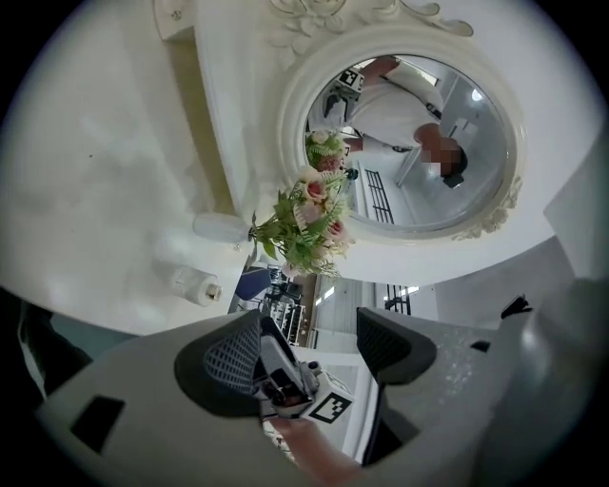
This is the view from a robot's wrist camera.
Find the difference in distance from the camera, the point at (343, 356) versus the point at (225, 332). [millimetres] Digits only.

2041

From the camera, how far is the bottle near (197, 283)? [millimetres] Digits only.

203

In this photo, does the point at (258, 113) lie less than 100 mm from the point the shot was taken from? Return a boolean.

False

Distance of the point at (222, 260) from the lens? [millimetres] Digits only.

394

How far into the scene is the point at (331, 232), counting from the camera? [millimetres] Digits only.

212

